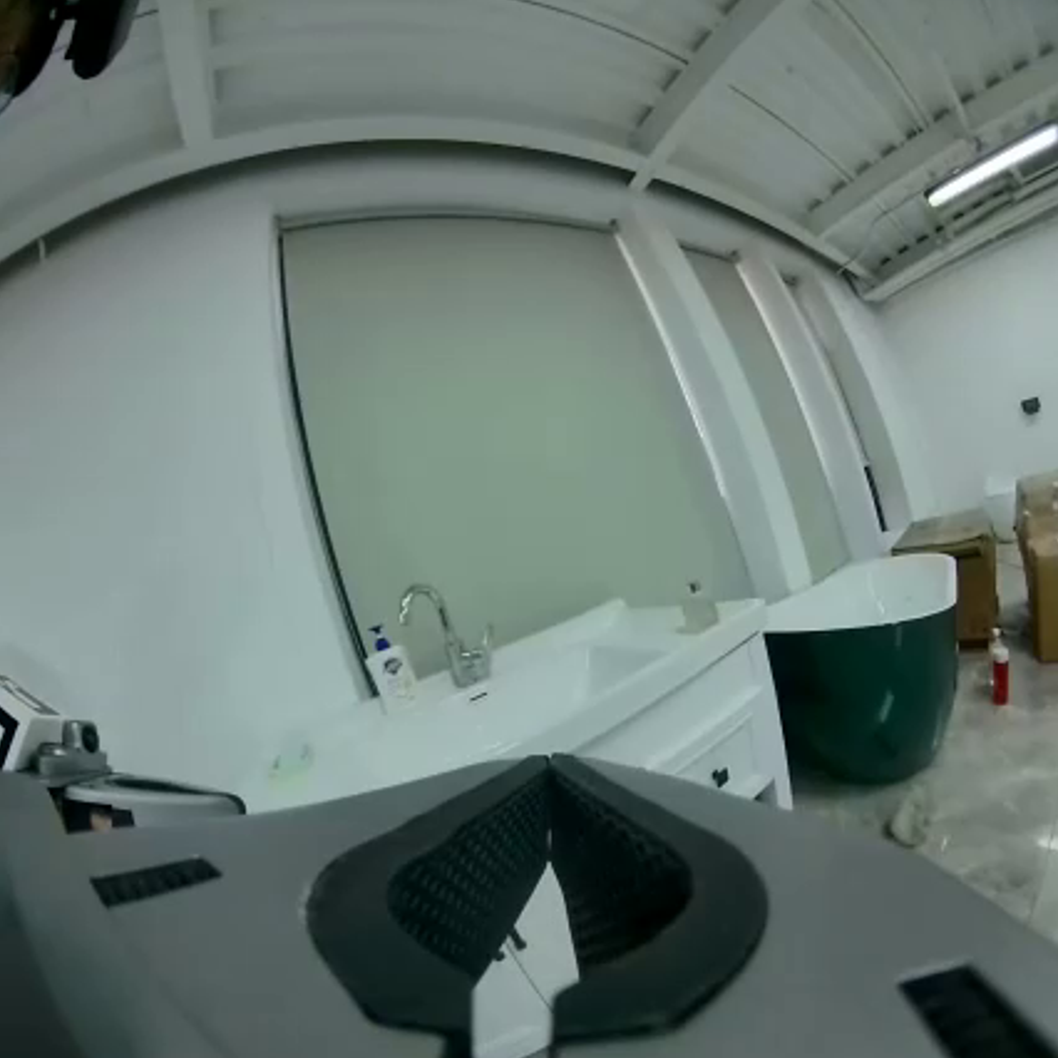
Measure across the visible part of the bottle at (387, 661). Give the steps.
Real size ≈ 18.8 cm
Endpoints: (376, 627), (402, 705)
Size in pixels = √((402 - 376)² + (705 - 627)²) = 82 px
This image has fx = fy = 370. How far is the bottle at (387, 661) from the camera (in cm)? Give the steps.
Depth = focal length × real size / size in pixels = 370 × 18.8 / 82 = 84.8 cm
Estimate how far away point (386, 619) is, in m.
1.022
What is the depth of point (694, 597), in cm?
73.6
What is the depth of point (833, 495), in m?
2.034
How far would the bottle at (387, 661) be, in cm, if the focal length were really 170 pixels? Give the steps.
Depth = focal length × real size / size in pixels = 170 × 18.8 / 82 = 39.0 cm
